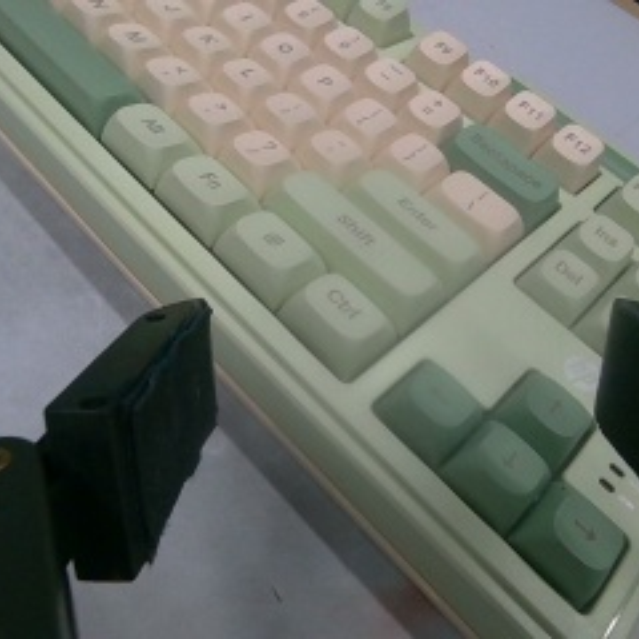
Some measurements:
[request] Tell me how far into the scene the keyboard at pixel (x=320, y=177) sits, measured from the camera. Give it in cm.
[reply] About 15.7 cm.
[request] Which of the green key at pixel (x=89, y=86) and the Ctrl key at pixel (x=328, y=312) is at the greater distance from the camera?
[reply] The green key lies farther out.
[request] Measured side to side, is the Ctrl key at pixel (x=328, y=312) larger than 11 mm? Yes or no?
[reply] Yes
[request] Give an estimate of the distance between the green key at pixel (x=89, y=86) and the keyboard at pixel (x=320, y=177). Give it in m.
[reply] Roughly 0.065 m.
